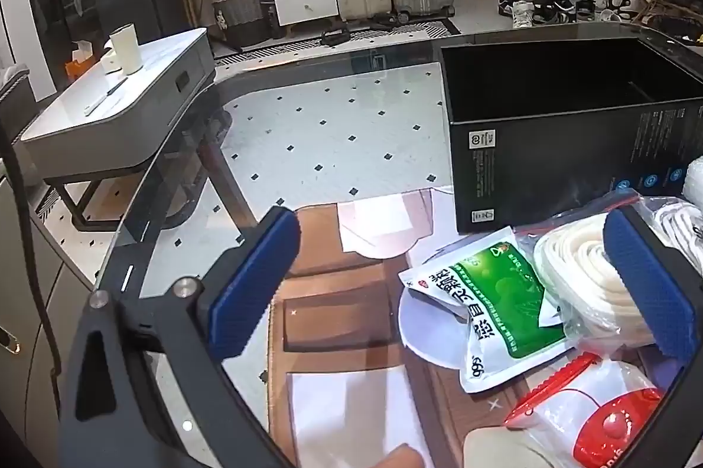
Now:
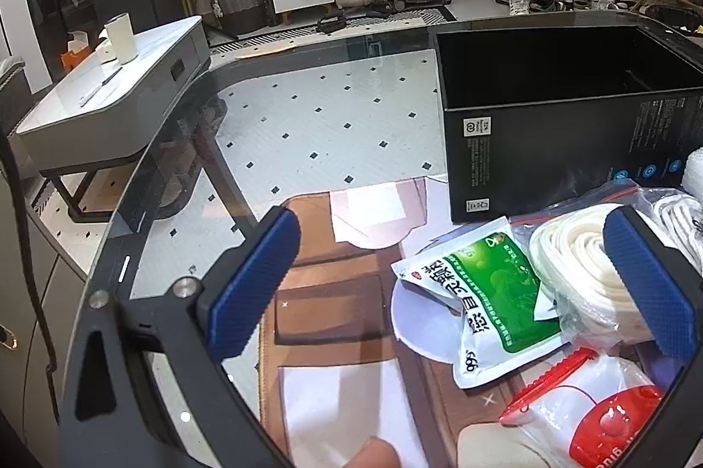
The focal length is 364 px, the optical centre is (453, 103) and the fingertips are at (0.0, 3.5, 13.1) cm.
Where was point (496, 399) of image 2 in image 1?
[501, 403]
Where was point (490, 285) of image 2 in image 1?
[495, 292]
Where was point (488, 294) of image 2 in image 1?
[494, 302]
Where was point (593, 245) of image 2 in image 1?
[595, 253]
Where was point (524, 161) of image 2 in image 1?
[528, 172]
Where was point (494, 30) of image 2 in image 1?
[497, 44]
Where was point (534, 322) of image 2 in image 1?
[539, 328]
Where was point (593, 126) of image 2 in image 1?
[595, 137]
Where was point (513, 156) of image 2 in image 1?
[517, 167]
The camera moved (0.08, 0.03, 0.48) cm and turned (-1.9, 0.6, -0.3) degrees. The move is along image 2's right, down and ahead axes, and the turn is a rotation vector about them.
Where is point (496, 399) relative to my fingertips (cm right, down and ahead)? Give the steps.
In image 1: (501, 403)
Lens distortion: too large to triangulate
Depth by eye ≈ 11.4 cm
Right of the camera ≈ 1.8 cm
Down from the camera ≈ 12.4 cm
Offset = (right, down, depth) - fingertips = (1.8, 12.4, 11.4) - (0.0, 3.5, 13.1) = (1.8, 8.9, -1.7) cm
Would the fingertips close on that exact spot? no
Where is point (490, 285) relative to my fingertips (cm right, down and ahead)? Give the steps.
In image 1: (495, 292)
Lens distortion: too large to triangulate
Depth by eye ≈ 15.4 cm
Right of the camera ≈ 1.7 cm
Down from the camera ≈ 8.5 cm
Offset = (right, down, depth) - fingertips = (1.7, 8.5, 15.4) - (0.0, 3.5, 13.1) = (1.7, 5.0, 2.3) cm
Would the fingertips close on that exact spot? no
